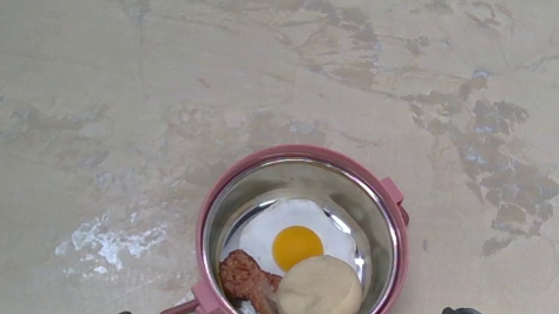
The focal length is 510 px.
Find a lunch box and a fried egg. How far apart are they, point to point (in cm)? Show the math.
Lunch box: at (294, 170), depth ≈ 38.0 cm
Fried egg: at (290, 234), depth ≈ 39.5 cm
Difference across the image ≈ 4.8 cm
Depth difference = 39.5 − 38.0 = 1.5 cm
Distance = √(difference across the image² + depth difference²) = √(4.8² + 1.5²) = 5.0 cm
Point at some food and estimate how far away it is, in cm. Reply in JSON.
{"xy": [319, 296], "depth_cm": 33.3}
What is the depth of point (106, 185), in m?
0.39
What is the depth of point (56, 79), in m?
0.42
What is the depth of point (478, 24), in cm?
54.5
